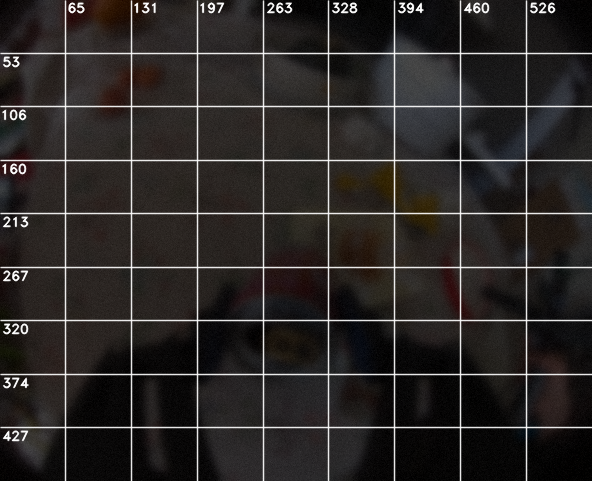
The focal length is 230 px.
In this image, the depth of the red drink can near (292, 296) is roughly 89 mm.
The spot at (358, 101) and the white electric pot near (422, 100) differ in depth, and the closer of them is the white electric pot near (422, 100).
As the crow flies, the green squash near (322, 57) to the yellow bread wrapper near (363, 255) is 259 mm.
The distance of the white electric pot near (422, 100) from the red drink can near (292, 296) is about 373 mm.
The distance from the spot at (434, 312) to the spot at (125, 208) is 336 mm.
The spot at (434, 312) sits 210 mm from the camera.
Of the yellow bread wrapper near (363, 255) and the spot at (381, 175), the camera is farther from the spot at (381, 175).
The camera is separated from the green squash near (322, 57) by 235 mm.
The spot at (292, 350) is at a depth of 82 mm.
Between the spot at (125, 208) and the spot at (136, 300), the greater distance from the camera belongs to the spot at (125, 208).
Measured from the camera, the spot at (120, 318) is 125 mm away.
